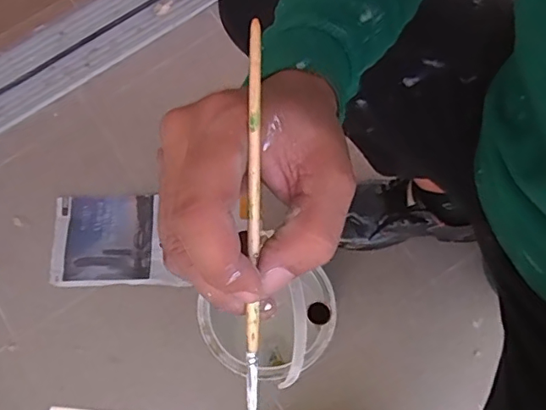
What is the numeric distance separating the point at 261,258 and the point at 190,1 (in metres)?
0.94

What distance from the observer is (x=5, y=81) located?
38.26 inches

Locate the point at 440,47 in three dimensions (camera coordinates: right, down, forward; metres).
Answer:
(0.154, -0.146, 0.503)

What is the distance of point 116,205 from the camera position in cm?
91.3

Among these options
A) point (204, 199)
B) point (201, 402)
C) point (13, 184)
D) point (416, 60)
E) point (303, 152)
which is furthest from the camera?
point (13, 184)

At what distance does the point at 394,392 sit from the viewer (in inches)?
31.33

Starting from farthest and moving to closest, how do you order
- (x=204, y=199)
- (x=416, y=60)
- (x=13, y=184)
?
(x=13, y=184)
(x=416, y=60)
(x=204, y=199)

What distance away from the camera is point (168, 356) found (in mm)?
834

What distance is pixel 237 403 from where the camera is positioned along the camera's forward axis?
79.5 centimetres

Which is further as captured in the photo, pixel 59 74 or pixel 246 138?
pixel 59 74

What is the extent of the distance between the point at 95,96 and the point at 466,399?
824 millimetres

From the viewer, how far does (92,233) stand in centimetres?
89.5

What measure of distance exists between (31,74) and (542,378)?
37.51 inches

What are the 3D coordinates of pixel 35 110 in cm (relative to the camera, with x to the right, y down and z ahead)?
(-46.1, -18.2, 98.7)

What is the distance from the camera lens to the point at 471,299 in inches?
33.05

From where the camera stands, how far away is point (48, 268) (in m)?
0.88

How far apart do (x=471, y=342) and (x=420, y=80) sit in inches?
18.92

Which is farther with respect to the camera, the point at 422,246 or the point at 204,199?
the point at 422,246

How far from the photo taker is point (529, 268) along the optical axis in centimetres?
41.8

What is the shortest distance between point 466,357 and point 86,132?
75.7 centimetres

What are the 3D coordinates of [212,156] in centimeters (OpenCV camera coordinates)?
(-2.4, -1.9, 20.1)

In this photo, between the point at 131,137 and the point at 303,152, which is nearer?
the point at 303,152

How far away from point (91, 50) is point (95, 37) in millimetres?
26
